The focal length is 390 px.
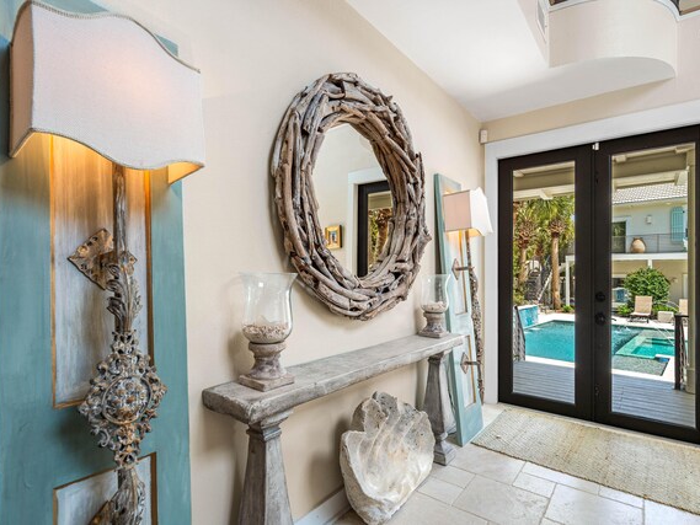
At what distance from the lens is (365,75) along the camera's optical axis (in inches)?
88.6

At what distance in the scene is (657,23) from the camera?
2.69 metres

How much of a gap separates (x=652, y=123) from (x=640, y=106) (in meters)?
0.17

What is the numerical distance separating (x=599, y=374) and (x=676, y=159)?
1.80 meters

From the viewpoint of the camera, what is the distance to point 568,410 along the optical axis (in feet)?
11.0

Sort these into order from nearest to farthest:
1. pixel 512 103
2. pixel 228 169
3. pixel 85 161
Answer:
pixel 85 161
pixel 228 169
pixel 512 103

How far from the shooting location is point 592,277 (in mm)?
3278

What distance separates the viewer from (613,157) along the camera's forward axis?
10.5 feet

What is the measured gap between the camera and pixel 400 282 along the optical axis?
2.41 m

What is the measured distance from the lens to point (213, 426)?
4.70 ft

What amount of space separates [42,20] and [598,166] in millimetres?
3674

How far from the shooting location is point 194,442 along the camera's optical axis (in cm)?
137

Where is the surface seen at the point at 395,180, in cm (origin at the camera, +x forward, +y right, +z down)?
(248, 29, -53)

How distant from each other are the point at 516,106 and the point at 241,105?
9.13 feet

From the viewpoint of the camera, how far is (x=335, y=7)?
6.71 ft

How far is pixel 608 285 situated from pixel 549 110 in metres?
1.61

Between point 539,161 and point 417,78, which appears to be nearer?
point 417,78

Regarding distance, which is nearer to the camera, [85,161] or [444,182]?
[85,161]

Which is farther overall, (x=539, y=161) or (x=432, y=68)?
(x=539, y=161)

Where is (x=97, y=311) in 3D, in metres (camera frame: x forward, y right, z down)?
(1.09, -0.72, 0.14)

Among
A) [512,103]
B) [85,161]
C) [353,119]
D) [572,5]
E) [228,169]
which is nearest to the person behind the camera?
[85,161]

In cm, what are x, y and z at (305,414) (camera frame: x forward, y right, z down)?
(183, -21, 73)

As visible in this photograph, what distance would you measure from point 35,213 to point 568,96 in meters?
3.71
